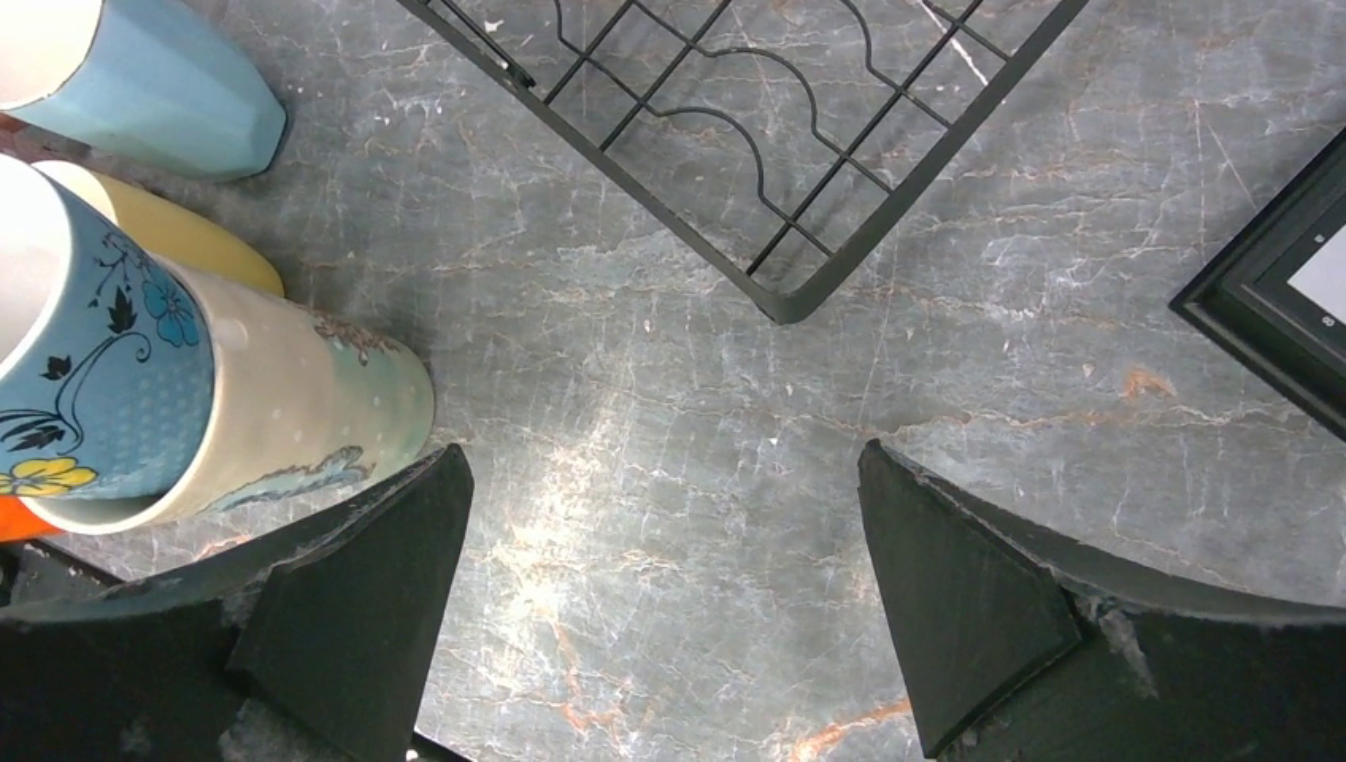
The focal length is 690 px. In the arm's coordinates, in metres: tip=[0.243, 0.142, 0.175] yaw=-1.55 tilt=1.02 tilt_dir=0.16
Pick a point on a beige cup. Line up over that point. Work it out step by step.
Beige cup: at (324, 397)
Going straight down, the gripper lands at: (746, 462)
Gap right in the image ≈ -0.152 m
Gap up in the image ≈ 0.025 m
Image right, in the arm's axes = (cos(yaw), sin(yaw)) = (cos(-1.55), sin(-1.55)) = (0.021, -1.000)
Image up, in the arm's axes = (-sin(yaw), cos(yaw)) = (1.000, 0.021)
Move = gap right × image right + gap up × image up = -0.152 × (0.021, -1.000) + 0.025 × (1.000, 0.021) = (0.022, 0.153) m
New position = tip + move = (0.243, 0.142) + (0.022, 0.153) = (0.265, 0.295) m
Length of the move = √(0.022² + 0.153²) = 0.155 m
Lined up before moving (within 0.02 m)? 0.155 ≥ 0.02, so no
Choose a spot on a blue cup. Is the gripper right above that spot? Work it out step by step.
Blue cup: at (105, 342)
Going straight down, the gripper lands at: (746, 462)
Gap right in the image ≈ -0.139 m
Gap up in the image ≈ 0.030 m
Image right, in the arm's axes = (cos(yaw), sin(yaw)) = (cos(-1.55), sin(-1.55)) = (0.021, -1.000)
Image up, in the arm's axes = (-sin(yaw), cos(yaw)) = (1.000, 0.021)
Move = gap right × image right + gap up × image up = -0.139 × (0.021, -1.000) + 0.030 × (1.000, 0.021) = (0.027, 0.140) m
New position = tip + move = (0.243, 0.142) + (0.027, 0.140) = (0.270, 0.282) m
Length of the move = √(0.027² + 0.140²) = 0.143 m
Lined up (within 0.02 m)? 0.143 ≥ 0.02, so no
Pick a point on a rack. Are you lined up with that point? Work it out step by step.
Rack: at (778, 181)
Going straight down, the gripper lands at: (746, 462)
Gap right in the image ≈ 0.017 m
Gap up in the image ≈ 0.130 m
Image right, in the arm's axes = (cos(yaw), sin(yaw)) = (cos(-1.55), sin(-1.55)) = (0.021, -1.000)
Image up, in the arm's axes = (-sin(yaw), cos(yaw)) = (1.000, 0.021)
Move = gap right × image right + gap up × image up = 0.017 × (0.021, -1.000) + 0.130 × (1.000, 0.021) = (0.130, -0.014) m
New position = tip + move = (0.243, 0.142) + (0.130, -0.014) = (0.373, 0.128) m
Length of the move = √(0.130² + (-0.014)²) = 0.131 m
Lined up (within 0.02 m)? 0.131 ≥ 0.02, so no
